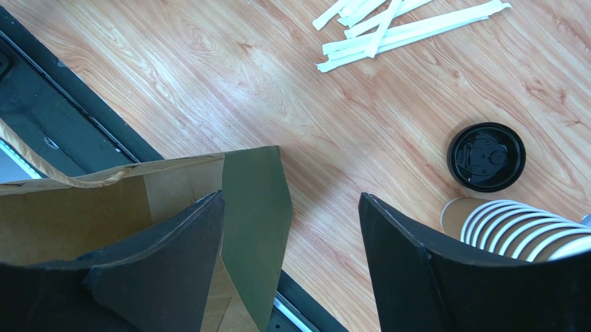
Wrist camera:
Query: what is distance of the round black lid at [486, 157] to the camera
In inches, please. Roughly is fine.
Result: 16 inches
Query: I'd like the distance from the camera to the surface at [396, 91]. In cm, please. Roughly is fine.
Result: 41 centimetres
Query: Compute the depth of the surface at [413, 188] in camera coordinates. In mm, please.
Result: 418 millimetres
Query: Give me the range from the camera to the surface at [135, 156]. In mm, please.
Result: 455 millimetres
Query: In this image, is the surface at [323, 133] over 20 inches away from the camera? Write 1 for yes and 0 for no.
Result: 0
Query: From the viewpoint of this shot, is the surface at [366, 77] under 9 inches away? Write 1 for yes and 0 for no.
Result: 0
